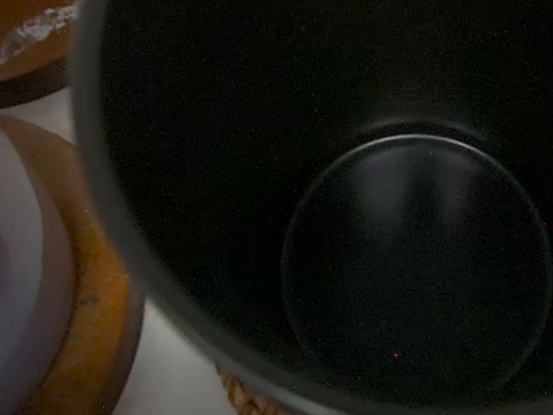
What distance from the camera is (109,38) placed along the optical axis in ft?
0.237

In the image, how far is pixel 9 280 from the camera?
0.428ft

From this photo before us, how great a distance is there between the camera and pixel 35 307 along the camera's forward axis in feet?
0.464

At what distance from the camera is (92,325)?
0.516ft

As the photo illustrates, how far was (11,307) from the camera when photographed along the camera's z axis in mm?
132

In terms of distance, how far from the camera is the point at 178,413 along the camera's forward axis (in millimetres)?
154
